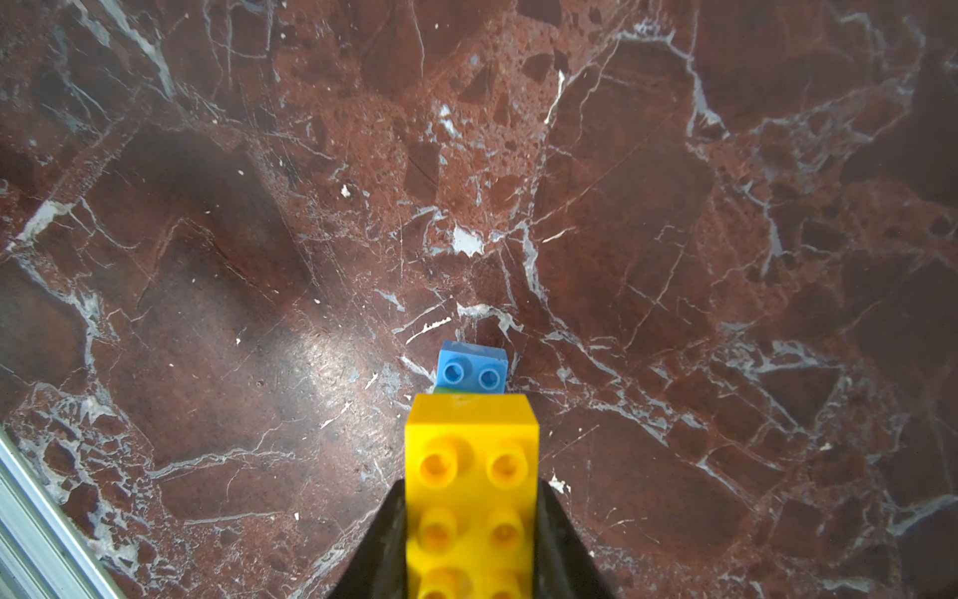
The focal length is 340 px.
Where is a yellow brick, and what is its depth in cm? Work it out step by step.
Pixel: (470, 435)
Opposite edges: (406, 496), (536, 496)
Apparent size = 536 - 406 = 130 px
Actual size ≈ 3.1 cm
Depth = focal length · actual size / apparent size = 340 · 3.1 / 130 = 8.1 cm
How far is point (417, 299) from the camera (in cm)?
20.9
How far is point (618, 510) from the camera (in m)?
0.221
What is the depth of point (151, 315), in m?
0.218
